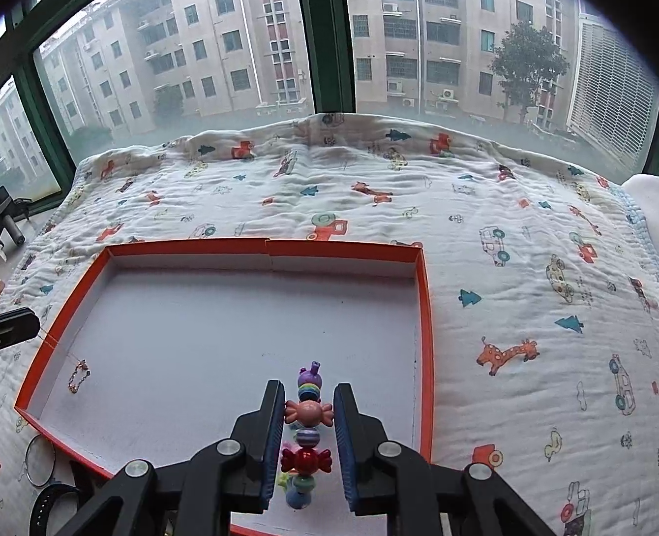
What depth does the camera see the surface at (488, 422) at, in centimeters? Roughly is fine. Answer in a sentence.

The range from the camera to the surface at (488, 422) is 15cm.

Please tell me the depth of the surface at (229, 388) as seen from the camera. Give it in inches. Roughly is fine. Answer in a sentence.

The z-distance from the camera to the surface at (229, 388) is 7in.

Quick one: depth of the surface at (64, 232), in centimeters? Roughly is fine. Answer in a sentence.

The range from the camera to the surface at (64, 232) is 35cm.

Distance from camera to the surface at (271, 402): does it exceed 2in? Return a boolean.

True

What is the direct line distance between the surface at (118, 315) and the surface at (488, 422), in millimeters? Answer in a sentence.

The estimated distance from the surface at (488, 422) to the surface at (118, 315) is 300mm.

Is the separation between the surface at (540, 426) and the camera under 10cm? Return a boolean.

False

